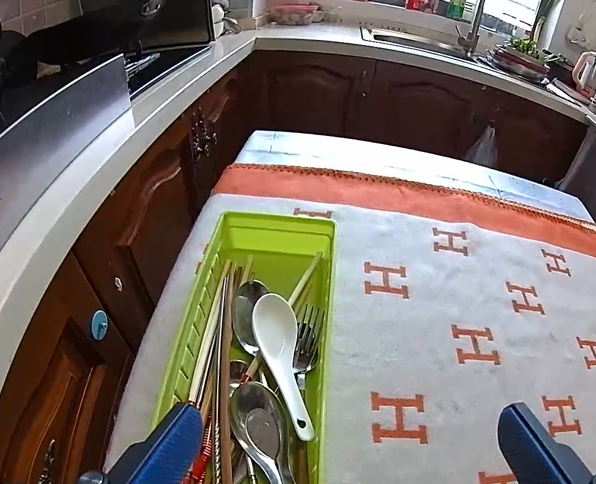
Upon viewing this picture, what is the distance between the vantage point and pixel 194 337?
275mm

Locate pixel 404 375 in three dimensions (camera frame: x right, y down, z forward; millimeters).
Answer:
(91, 114, 275)

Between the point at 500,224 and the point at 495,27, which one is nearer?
the point at 500,224

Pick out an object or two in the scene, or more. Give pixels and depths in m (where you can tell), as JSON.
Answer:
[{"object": "fork", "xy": [308, 343], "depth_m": 0.283}, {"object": "lime green utensil tray", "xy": [280, 231], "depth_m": 0.365}, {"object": "white counter", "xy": [34, 240]}, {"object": "white ceramic spoon", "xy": [277, 343], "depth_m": 0.277}]

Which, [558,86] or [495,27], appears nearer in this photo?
[558,86]

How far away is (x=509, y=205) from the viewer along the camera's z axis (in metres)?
0.488

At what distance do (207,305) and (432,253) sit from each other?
0.848ft

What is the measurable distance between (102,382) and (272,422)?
0.288 meters

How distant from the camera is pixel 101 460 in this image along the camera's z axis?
0.343m

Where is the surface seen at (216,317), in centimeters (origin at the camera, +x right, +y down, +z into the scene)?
(-7.3, 6.5, 30.3)

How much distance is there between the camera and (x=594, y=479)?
45 millimetres

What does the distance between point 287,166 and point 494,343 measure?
0.365 m

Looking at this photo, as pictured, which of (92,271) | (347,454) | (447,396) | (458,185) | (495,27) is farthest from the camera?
(495,27)

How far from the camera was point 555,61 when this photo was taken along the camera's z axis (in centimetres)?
104.0

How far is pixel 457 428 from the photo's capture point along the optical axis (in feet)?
0.777

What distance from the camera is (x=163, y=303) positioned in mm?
328

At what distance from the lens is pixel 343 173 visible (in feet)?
1.643

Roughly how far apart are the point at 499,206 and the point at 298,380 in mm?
420
